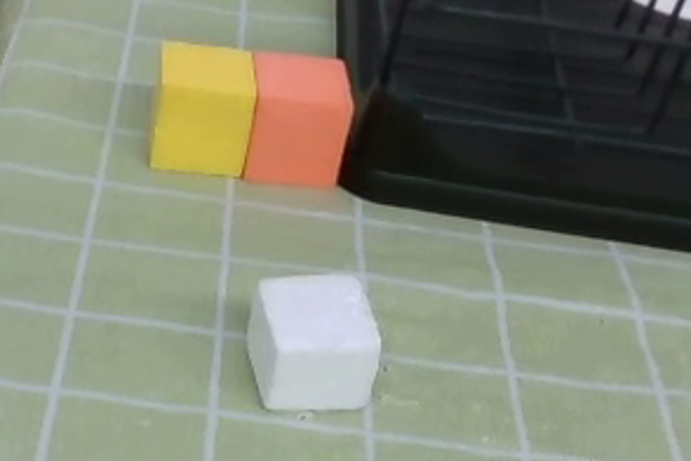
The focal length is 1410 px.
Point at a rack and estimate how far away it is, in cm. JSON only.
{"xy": [534, 90], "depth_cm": 57.5}
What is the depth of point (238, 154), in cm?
52.3
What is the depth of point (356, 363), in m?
0.420
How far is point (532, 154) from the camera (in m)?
0.521
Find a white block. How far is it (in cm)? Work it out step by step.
Position in the image: (313, 332)
Edges: (313, 276), (313, 410)
Size in pixels = 410 - 276 = 134 px
Actual size ≈ 4.2 cm
Distance from the camera = focal length × actual size / size in pixels = 1410 × 4.2 / 134 = 44.2 cm
